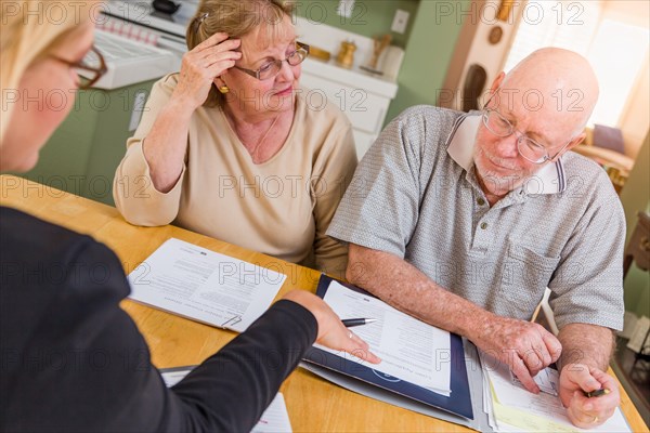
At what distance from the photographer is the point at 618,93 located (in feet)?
21.5

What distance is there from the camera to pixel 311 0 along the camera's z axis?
4348mm

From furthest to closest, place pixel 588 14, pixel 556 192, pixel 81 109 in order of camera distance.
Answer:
1. pixel 588 14
2. pixel 81 109
3. pixel 556 192

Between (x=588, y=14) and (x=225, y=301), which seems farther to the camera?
(x=588, y=14)

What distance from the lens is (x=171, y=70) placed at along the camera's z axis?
9.68 feet

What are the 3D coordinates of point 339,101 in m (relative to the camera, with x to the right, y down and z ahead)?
(0.08, -0.64, 3.78)

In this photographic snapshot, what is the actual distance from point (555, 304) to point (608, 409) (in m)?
0.38

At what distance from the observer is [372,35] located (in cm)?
438

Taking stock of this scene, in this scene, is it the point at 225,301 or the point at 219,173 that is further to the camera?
the point at 219,173

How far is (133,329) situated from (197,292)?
606 millimetres

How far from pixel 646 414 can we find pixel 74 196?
96.7 inches

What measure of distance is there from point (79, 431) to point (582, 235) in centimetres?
121

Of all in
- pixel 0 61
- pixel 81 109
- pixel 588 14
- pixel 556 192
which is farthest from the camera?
pixel 588 14

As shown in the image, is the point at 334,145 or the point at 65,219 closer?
the point at 65,219

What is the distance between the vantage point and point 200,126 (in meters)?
1.60

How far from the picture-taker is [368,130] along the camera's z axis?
3.85 metres

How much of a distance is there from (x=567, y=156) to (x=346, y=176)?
0.53 m

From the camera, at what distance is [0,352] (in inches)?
22.2

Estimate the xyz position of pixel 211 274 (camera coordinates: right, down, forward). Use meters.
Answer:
(-0.22, 0.11, 1.30)

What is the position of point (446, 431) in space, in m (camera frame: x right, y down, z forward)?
(0.19, 0.34, 1.06)

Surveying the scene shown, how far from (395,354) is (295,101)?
0.76m

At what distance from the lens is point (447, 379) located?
1161 millimetres

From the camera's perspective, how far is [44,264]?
56cm
